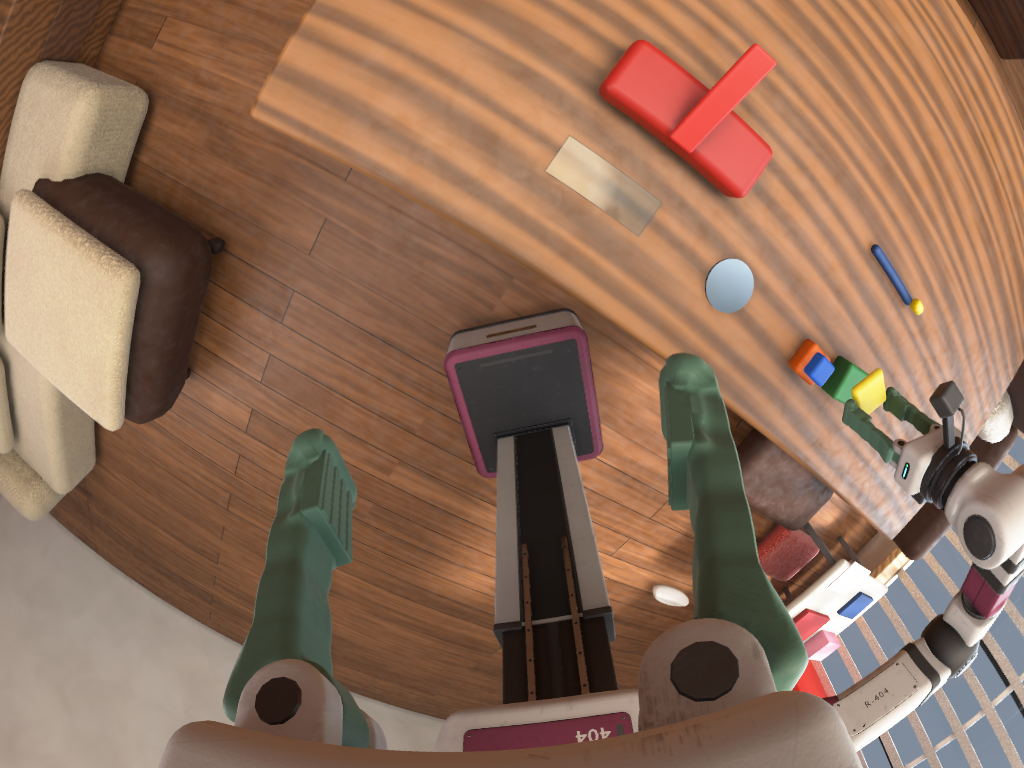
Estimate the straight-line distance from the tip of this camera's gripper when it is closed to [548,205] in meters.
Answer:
0.388

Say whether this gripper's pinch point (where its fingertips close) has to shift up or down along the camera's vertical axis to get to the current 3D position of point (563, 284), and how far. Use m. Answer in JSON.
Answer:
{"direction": "up", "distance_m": 0.130}

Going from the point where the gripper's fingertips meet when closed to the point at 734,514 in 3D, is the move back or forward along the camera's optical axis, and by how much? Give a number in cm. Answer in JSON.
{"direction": "back", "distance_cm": 6.4}

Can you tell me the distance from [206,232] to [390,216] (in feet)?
2.208

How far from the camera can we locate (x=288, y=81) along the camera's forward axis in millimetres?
378

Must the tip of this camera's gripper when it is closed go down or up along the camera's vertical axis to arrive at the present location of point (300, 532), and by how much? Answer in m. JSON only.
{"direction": "down", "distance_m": 0.021}

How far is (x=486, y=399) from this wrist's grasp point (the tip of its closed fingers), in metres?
1.058

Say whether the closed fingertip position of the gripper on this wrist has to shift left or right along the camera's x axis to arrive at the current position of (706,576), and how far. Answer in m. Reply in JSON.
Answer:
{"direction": "right", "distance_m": 0.037}

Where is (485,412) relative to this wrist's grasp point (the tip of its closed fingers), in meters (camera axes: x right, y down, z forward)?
(-0.068, 0.064, 1.073)

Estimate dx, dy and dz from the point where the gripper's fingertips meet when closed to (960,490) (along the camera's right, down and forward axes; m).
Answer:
(0.393, 0.077, 0.096)

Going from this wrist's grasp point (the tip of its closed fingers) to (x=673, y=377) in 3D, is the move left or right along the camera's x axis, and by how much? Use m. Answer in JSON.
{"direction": "right", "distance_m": 0.049}

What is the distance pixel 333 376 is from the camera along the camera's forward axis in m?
1.417

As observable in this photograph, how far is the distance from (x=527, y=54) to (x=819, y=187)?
399mm

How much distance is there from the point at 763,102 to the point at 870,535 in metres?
2.704

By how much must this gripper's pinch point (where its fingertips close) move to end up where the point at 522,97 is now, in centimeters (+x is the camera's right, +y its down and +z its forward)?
(1.6, -32.1, 26.8)

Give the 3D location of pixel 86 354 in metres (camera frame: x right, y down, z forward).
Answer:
(-1.223, -0.085, 0.844)

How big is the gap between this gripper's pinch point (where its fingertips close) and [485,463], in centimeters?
117.2

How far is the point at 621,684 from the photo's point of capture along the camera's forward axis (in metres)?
2.438

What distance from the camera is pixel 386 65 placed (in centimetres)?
38.0

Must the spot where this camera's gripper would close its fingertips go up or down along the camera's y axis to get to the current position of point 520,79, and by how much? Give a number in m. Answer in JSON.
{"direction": "up", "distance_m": 0.340}
